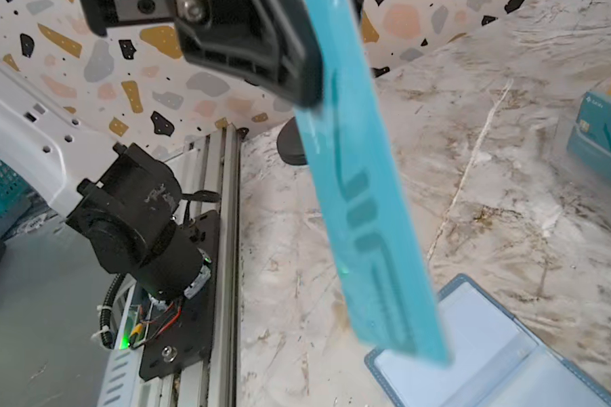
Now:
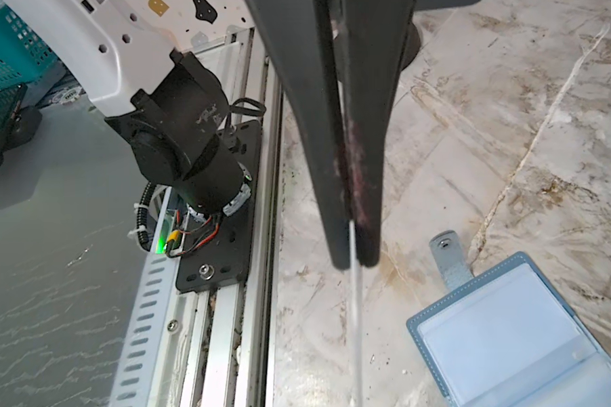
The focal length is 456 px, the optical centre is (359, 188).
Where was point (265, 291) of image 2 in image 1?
[230, 366]
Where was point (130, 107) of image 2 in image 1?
[78, 196]
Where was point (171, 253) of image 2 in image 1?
[134, 345]
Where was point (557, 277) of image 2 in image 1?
[496, 289]
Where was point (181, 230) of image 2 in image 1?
[145, 322]
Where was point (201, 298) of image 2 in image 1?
[165, 382]
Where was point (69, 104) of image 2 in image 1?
[34, 231]
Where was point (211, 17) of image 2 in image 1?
[169, 131]
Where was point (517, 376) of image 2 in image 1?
[470, 383]
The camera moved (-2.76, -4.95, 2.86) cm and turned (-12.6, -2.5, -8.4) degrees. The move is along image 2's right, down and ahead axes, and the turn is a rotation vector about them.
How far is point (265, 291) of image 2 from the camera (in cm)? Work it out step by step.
In image 1: (230, 366)
Lens distortion: small, but non-square pixels can throw off triangulation
Depth by eye ≈ 40.8 cm
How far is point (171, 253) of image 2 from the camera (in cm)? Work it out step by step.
In image 1: (134, 345)
Lens distortion: small, but non-square pixels can throw off triangulation
Depth by eye ≈ 44.7 cm
